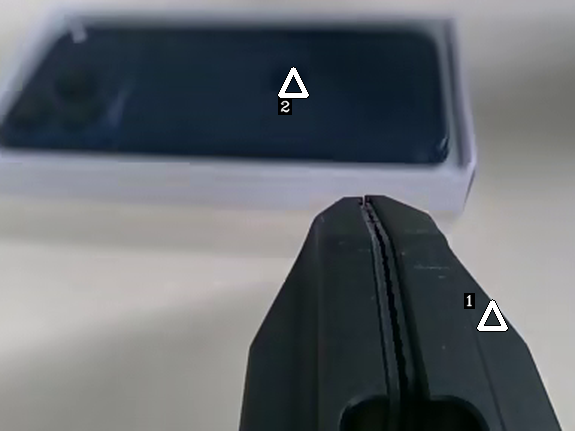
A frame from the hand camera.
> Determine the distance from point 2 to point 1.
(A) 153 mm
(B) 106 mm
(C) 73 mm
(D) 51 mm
(A)
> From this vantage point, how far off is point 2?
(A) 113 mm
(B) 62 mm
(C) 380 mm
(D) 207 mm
(D)
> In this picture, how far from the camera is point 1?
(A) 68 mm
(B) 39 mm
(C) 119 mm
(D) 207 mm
(A)
